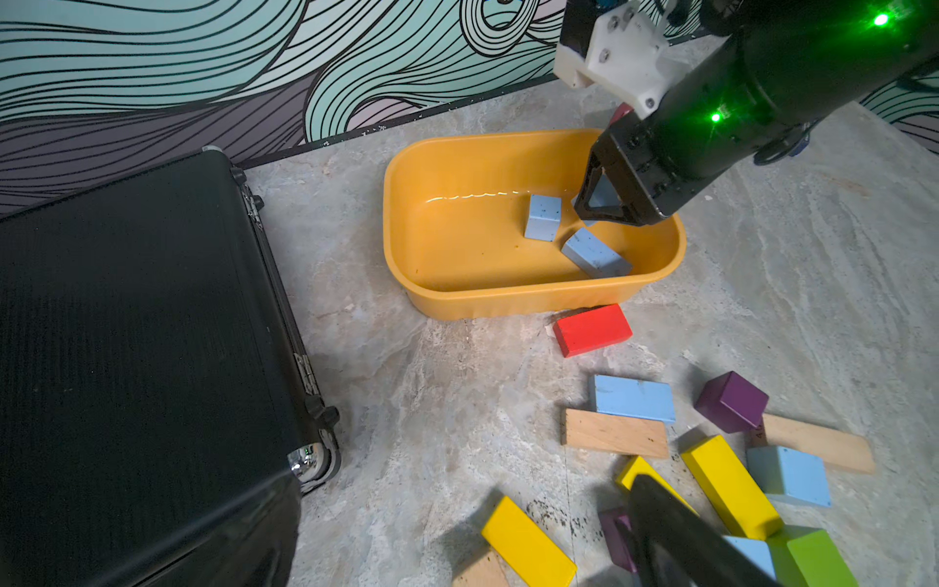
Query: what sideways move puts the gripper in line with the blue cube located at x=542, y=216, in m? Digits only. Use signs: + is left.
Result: -0.075
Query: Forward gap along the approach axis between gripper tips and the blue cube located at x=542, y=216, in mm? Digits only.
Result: 251
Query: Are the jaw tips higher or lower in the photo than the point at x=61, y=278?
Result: lower
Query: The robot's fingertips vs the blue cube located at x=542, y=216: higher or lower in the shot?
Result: lower
